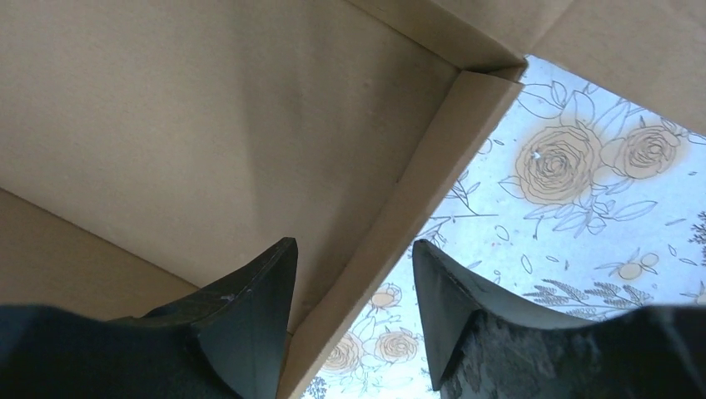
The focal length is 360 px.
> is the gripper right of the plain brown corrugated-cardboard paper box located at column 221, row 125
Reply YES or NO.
YES
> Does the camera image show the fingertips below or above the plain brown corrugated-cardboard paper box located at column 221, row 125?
below
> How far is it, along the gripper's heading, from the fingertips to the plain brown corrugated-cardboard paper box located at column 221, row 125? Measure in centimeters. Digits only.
6.5
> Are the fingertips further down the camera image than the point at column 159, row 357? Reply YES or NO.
NO
